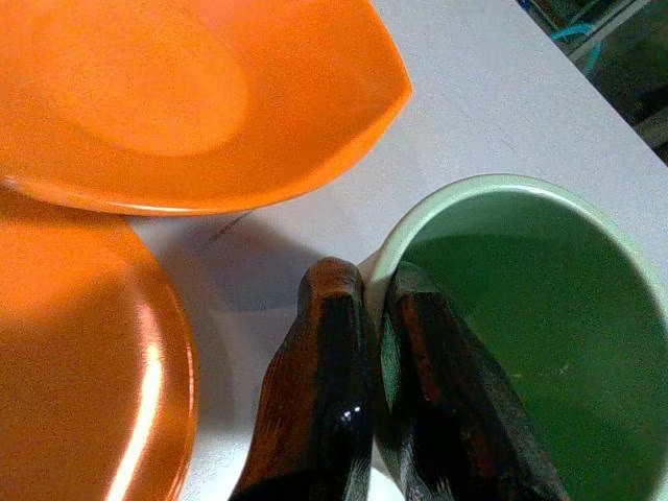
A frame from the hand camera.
Question: Estimate how far from the lens the surface at (365, 18) is. In mm, please. Digits only.
Answer: 185

Question: distance from the surface at (531, 97) to the surface at (163, 108) in mm? Digits only.
Answer: 281

Question: Relative to the camera, is the surface at (414, 362) nearer than the surface at (163, 108)?
Answer: Yes.

Question: distance from camera to the surface at (531, 97) in mm? Digits only.
Answer: 330

Question: How far back from the lens is the surface at (436, 106) in mm? Digits only.
Answer: 266

Question: How far away from the viewer does the surface at (491, 205) sit in mm? Digits only.
Answer: 103

Question: Estimate the camera's range to the surface at (385, 305). In mm, please. Digits only.
Answer: 83

